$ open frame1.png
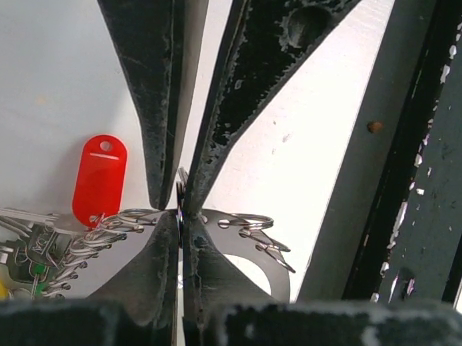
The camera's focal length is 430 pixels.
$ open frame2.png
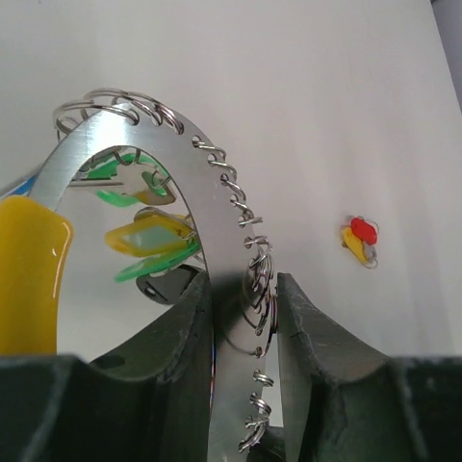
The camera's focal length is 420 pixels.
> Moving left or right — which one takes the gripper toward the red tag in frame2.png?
right
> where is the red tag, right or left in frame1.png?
left
